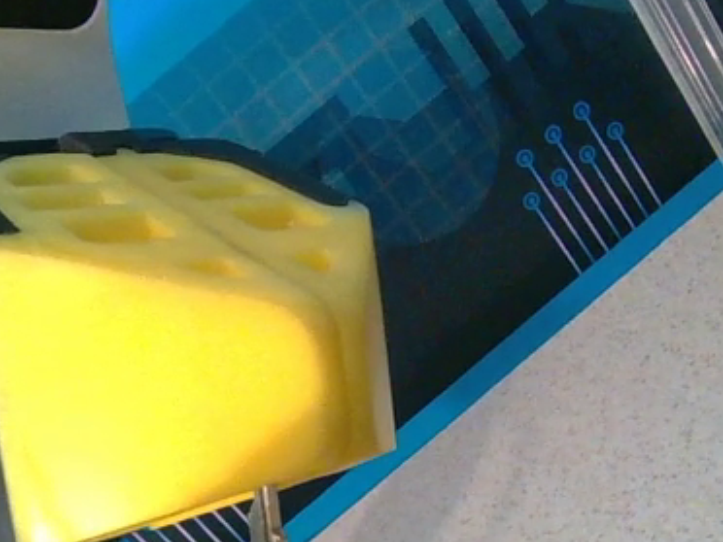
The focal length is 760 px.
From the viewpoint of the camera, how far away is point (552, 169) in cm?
81.0

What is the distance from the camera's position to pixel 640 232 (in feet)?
2.73

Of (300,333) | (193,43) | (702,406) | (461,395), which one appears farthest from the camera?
(461,395)

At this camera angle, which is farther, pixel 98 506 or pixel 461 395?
pixel 461 395

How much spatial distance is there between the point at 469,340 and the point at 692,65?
1.155 feet

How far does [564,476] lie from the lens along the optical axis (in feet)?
1.85

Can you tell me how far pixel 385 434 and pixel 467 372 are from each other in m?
0.75

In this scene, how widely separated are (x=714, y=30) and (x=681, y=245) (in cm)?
22.2

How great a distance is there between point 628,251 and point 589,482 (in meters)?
0.34

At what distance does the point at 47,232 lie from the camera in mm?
77

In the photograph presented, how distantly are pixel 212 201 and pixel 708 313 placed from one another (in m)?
0.61

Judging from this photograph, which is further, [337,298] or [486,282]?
[486,282]

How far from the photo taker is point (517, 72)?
78.5 centimetres

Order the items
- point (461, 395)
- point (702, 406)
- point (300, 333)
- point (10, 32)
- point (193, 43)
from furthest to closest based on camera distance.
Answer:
point (461, 395) → point (193, 43) → point (702, 406) → point (10, 32) → point (300, 333)

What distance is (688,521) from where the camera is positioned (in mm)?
466

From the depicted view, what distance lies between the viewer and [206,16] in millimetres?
695

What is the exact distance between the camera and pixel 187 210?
0.09 meters

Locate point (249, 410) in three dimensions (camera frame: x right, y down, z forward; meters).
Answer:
(-0.010, 0.013, 0.069)

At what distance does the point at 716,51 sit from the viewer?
0.80 meters

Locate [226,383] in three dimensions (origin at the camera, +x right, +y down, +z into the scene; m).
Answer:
(-0.012, 0.010, 0.069)

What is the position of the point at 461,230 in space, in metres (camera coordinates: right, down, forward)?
(0.099, -0.039, 0.792)

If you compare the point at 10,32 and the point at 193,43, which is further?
the point at 193,43
